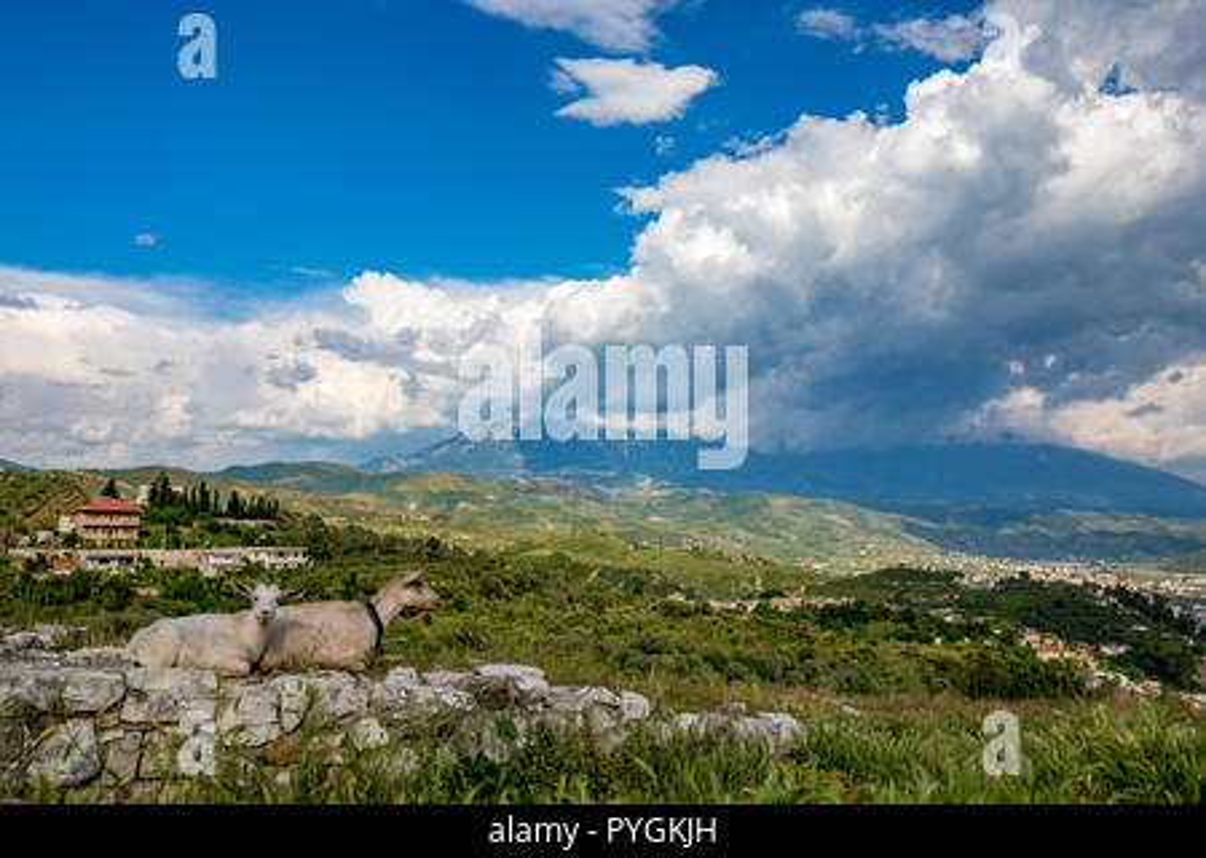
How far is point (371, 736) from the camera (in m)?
5.852
